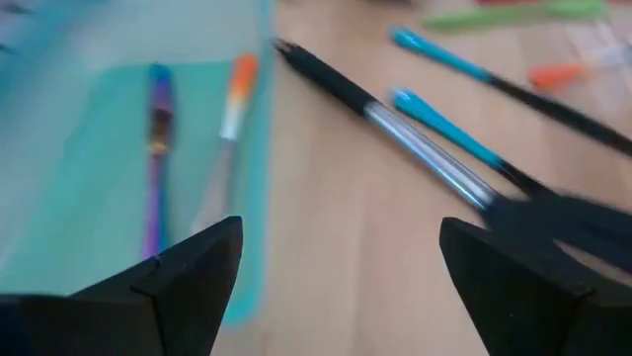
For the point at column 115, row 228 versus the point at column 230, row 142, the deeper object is the point at column 230, row 142.
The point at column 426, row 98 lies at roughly 283 mm from the camera.
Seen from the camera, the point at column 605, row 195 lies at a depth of 230 mm.
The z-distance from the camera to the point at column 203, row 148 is 257 mm.
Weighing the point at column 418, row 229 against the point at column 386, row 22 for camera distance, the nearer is the point at column 418, row 229.
